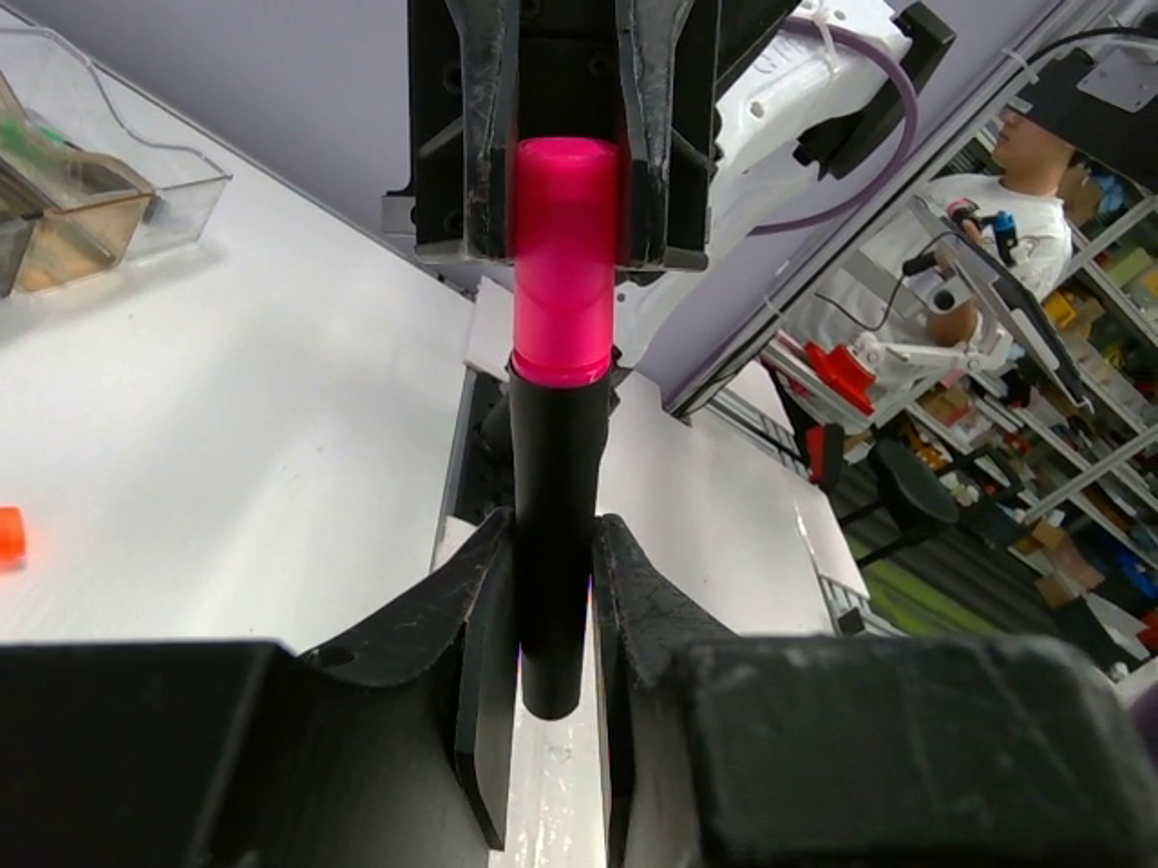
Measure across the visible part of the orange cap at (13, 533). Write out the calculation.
Physical span ≈ 2.9 cm
Opposite edges: (13, 507), (13, 570)
Apparent span = 570 − 507 = 63 px
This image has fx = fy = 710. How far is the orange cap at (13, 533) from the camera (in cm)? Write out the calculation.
Distance = focal length × physical span ÷ apparent span = 710 × 2.9 ÷ 63 = 32.7 cm
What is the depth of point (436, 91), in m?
0.114
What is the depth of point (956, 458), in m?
4.189
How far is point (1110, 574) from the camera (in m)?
4.945
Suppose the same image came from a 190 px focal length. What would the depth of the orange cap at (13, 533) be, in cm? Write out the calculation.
Distance = focal length × physical span ÷ apparent span = 190 × 2.9 ÷ 63 = 8.7 cm
